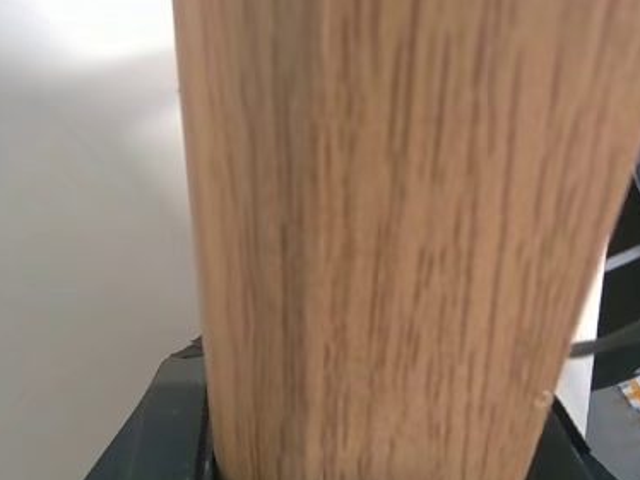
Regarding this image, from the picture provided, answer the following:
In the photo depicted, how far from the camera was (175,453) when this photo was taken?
0.208ft

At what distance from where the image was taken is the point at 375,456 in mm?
57

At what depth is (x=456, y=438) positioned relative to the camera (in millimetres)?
58

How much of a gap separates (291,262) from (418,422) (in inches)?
0.71

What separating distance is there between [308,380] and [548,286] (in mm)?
21

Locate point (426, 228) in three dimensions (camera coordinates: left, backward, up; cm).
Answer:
(-0.8, -5.3, 0.1)

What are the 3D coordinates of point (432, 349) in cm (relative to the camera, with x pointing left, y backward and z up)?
(-0.9, -5.5, -0.9)

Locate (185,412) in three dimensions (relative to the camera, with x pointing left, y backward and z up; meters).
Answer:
(0.014, -0.069, -0.018)

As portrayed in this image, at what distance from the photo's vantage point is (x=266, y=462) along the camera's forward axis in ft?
0.19

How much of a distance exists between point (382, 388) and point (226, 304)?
0.01 m

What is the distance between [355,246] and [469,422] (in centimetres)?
1.9

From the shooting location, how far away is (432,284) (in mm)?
54

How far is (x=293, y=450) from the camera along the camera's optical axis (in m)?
0.06

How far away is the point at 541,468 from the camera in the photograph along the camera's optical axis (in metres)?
0.07

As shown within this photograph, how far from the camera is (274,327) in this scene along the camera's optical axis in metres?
0.05

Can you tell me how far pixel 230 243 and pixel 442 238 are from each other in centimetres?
1.7

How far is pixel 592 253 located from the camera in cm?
5.7
